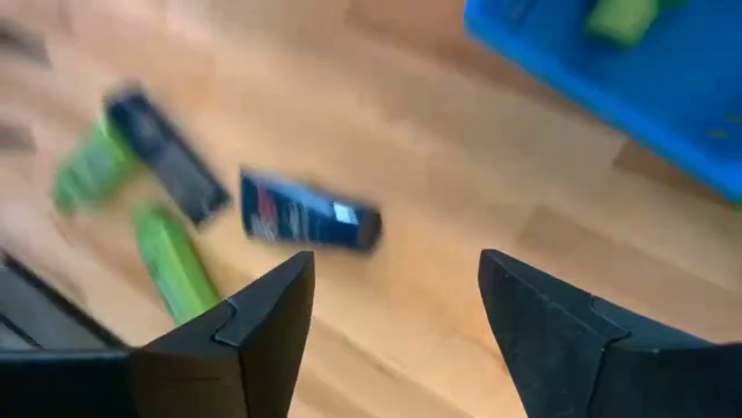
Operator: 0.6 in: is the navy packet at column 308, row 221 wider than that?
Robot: yes
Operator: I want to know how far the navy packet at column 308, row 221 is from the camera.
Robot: 8.9 in
